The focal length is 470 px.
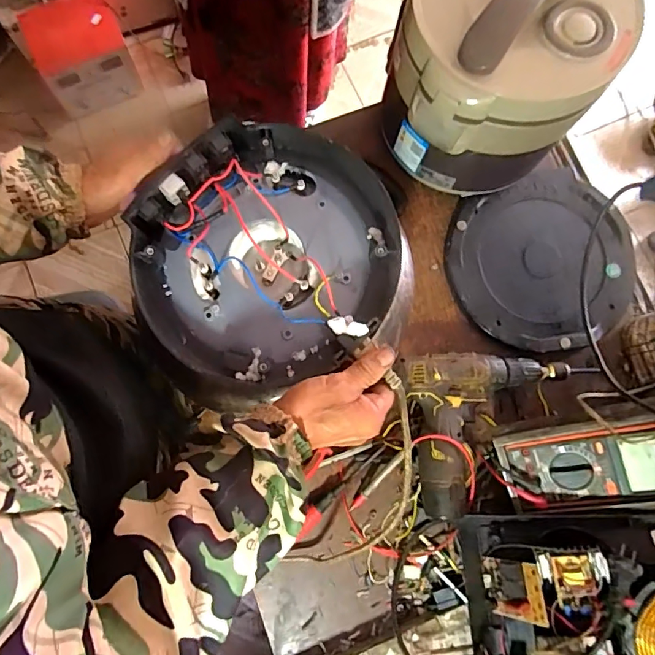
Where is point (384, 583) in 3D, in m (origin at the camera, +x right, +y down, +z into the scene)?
(0.067, 0.315, 0.595)

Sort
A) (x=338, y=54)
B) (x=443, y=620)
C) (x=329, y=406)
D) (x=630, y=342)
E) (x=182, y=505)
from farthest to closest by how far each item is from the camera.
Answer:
(x=338, y=54) → (x=630, y=342) → (x=443, y=620) → (x=329, y=406) → (x=182, y=505)

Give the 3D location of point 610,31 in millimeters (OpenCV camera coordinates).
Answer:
(265, -281, 472)

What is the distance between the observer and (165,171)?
0.44m

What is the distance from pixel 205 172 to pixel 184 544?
0.34 m

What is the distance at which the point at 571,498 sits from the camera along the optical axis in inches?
22.66

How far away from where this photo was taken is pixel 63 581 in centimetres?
28.3

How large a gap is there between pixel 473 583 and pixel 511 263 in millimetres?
400

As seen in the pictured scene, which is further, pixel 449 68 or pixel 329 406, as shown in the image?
pixel 449 68

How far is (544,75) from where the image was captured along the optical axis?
470 mm

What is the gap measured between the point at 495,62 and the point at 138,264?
0.39 m

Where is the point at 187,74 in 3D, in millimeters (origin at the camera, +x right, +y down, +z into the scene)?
(-444, -799, 1453)

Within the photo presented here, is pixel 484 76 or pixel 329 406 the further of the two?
pixel 484 76

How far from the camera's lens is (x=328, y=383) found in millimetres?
404

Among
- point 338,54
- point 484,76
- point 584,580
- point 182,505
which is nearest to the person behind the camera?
point 182,505

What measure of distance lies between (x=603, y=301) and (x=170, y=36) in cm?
150.2

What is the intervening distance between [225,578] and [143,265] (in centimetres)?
29.0

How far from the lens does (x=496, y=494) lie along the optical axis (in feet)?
2.04

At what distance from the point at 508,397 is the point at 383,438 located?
18.3 centimetres

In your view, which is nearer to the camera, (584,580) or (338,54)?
(584,580)

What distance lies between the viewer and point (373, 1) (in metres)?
1.51

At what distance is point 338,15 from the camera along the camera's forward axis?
0.96 metres

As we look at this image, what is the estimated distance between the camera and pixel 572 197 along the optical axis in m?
0.67
